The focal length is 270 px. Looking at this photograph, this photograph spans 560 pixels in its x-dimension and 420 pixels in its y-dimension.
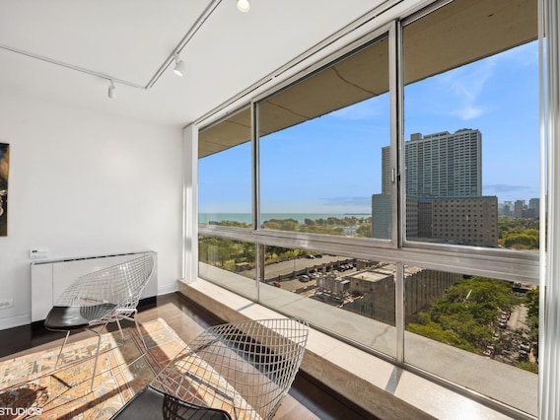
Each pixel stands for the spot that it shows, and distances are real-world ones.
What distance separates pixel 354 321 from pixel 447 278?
85 cm

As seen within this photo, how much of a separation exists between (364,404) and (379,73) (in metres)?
2.41

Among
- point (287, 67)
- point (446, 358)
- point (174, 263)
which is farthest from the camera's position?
point (174, 263)

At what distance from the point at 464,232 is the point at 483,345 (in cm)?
67

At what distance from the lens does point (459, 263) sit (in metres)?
1.64

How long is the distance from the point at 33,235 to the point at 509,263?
4575 millimetres

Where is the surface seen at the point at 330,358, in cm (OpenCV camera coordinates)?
(39, 114, 207)

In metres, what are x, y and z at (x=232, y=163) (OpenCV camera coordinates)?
(-0.67, -0.65, 3.73)

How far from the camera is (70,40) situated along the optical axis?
215 cm

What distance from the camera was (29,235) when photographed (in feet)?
10.5

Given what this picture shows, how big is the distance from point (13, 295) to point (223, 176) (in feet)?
9.31

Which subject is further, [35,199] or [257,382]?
[35,199]

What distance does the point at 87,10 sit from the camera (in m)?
1.84

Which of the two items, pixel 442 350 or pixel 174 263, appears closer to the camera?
pixel 442 350

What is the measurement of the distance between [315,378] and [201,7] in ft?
9.41

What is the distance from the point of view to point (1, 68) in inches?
101

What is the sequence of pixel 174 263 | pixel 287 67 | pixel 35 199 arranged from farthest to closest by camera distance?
1. pixel 174 263
2. pixel 35 199
3. pixel 287 67

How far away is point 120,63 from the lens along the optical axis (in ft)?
8.22

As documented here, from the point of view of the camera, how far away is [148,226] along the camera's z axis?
4.13 m

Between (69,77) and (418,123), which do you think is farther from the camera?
(69,77)

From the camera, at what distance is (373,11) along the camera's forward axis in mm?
1895

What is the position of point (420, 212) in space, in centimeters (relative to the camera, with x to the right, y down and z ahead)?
(97, 2, 188)

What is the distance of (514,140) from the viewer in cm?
152
